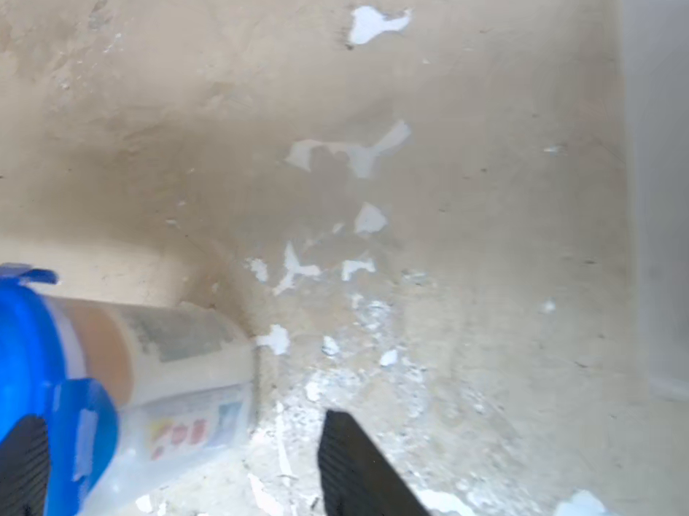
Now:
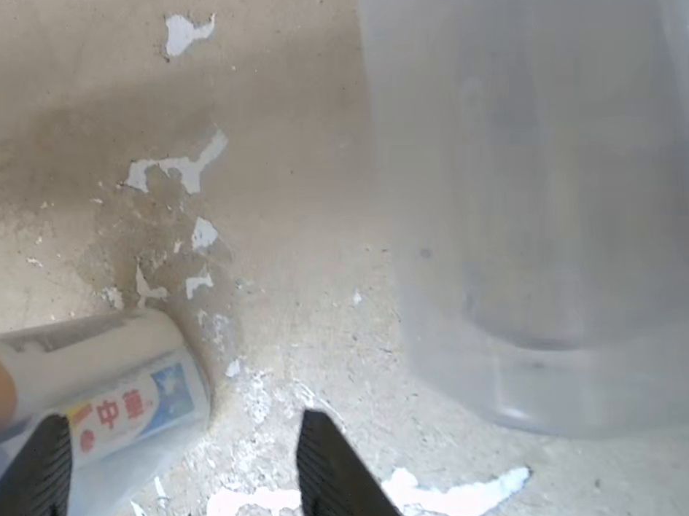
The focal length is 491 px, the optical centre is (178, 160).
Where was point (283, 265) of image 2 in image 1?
[462, 262]
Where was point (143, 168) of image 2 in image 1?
[308, 148]
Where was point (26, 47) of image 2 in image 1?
[193, 22]
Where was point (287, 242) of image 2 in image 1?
[470, 239]
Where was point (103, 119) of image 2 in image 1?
[269, 96]
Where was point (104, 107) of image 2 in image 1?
[272, 85]
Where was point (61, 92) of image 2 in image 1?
[225, 66]
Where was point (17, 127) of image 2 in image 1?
[172, 94]
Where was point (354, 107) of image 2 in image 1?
[567, 114]
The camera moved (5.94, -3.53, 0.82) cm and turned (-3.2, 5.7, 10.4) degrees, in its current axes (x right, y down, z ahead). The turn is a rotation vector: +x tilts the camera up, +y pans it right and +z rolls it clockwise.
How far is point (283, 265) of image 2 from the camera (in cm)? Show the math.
Same point in image 1: (462, 262)
Lens distortion: small, but non-square pixels can throw off triangulation
Depth: about 21.8 cm
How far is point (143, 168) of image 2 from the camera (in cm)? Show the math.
Same point in image 1: (308, 148)
Lens distortion: small
Without the rotation = (308, 148) rotated by (3.2, -5.7, -10.4) degrees = (251, 103)
Shift in x = 251 - 143 = 108 px
Pixels from centre = 251 - 178 = 73 px
Depth = (focal length * move right - pixels from centre * move ahead) / shift = (491 * 5.94 - 73 * 0.82) / 108 = (2916.54 - 59.86) / 108 = 2856.68 / 108 = 26.5 cm
